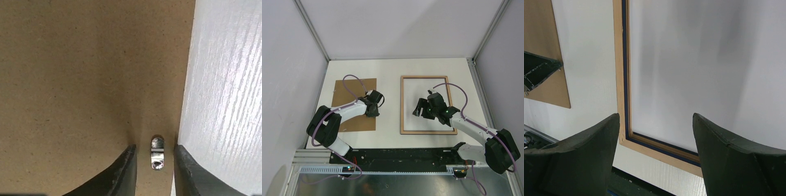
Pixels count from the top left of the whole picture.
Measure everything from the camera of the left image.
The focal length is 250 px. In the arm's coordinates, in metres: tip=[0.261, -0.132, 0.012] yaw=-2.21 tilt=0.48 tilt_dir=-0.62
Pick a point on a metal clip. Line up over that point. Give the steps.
Metal clip: pixel (156, 163)
Spot straight below the gripper: (150, 150)
Error right in the picture ~ 0.003 m
Error up in the picture ~ -0.009 m
Picture right, in the arm's axes = (cos(yaw), sin(yaw)) = (cos(-2.21), sin(-2.21)) = (-0.597, -0.803)
Picture up, in the arm's axes = (-sin(yaw), cos(yaw)) = (0.803, -0.597)
Move = error right * picture right + error up * picture up = 0.003 * (-0.597, -0.803) + (-0.009) * (0.803, -0.597) = (-0.009, 0.003) m
New position = tip + move = (0.261, -0.132) + (-0.009, 0.003) = (0.252, -0.129) m
Length of the move = sqrt((-0.009)**2 + 0.003**2) = 0.009 m
Lined up before the move (within 0.02 m)? 0.009 < 0.02, so yes
